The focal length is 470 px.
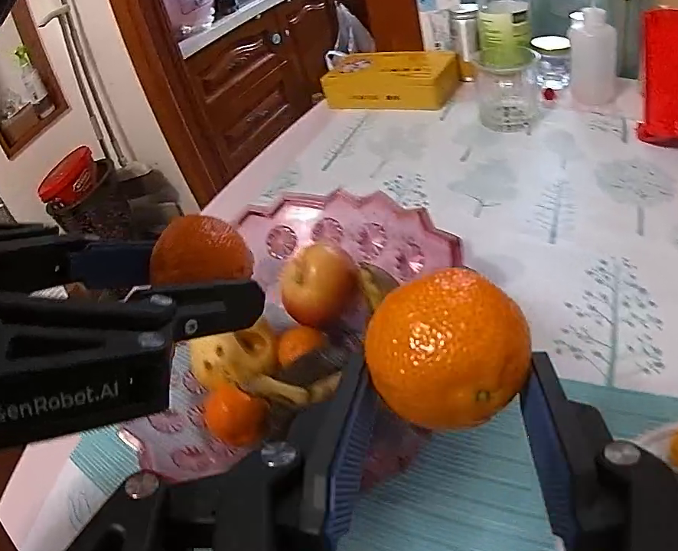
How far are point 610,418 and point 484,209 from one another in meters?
0.238

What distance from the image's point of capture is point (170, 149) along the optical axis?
130.3cm

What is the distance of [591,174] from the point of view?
1.391 ft

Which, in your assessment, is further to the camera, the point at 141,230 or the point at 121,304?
the point at 141,230

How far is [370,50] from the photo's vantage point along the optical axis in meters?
1.889

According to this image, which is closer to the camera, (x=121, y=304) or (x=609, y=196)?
(x=121, y=304)

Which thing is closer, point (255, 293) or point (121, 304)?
point (121, 304)

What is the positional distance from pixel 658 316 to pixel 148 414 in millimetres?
345

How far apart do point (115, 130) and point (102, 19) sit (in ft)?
1.263

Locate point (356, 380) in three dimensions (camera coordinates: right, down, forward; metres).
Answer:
(0.003, 0.024, 0.107)

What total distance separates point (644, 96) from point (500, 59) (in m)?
0.209

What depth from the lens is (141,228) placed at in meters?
1.435

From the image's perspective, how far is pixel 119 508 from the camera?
0.224 feet

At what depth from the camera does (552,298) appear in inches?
13.37

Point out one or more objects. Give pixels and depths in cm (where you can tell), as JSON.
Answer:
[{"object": "darkened banana", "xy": [301, 382]}, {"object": "yellow box", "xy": [389, 79], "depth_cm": 59.1}, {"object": "small mandarin", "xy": [236, 414], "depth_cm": 29.2}, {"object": "brighter orange", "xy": [448, 349], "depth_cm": 9.8}]

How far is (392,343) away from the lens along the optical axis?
106mm

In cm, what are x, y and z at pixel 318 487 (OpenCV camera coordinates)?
(-0.5, 3.7, 7.6)

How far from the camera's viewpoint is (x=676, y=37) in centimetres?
34.6
